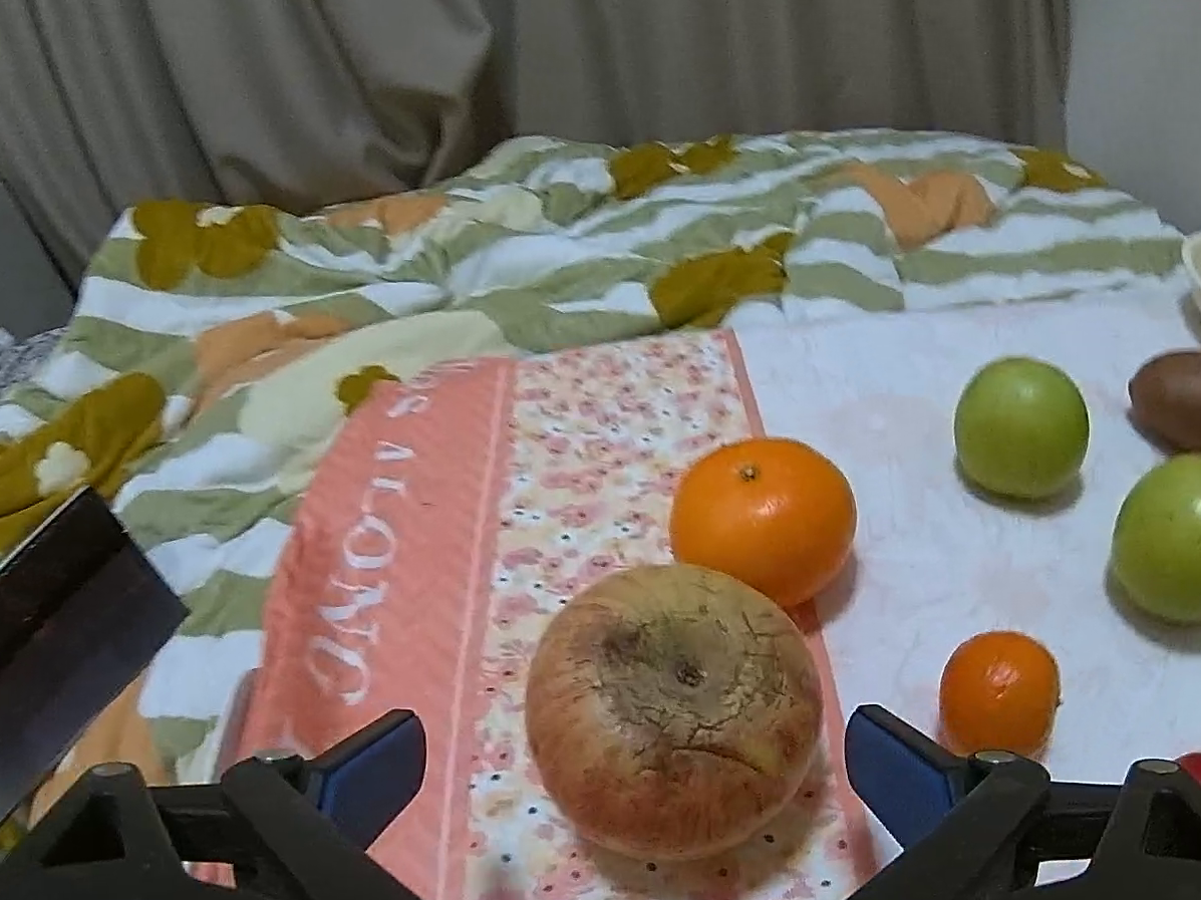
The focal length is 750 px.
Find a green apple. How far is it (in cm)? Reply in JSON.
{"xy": [1191, 531], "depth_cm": 18.2}
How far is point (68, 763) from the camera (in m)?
0.478
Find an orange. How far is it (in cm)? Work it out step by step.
Location: (763, 513)
Opposite edges: (683, 477), (849, 549)
Size in the image = sqrt((849 - 683)**2 + (549 - 477)**2) = 181 px
Real size ~ 5.6 cm
Depth = focal length * real size / size in the image = 750 * 5.6 / 181 = 23.2 cm
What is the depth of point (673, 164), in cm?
111.5
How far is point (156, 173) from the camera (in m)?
1.102
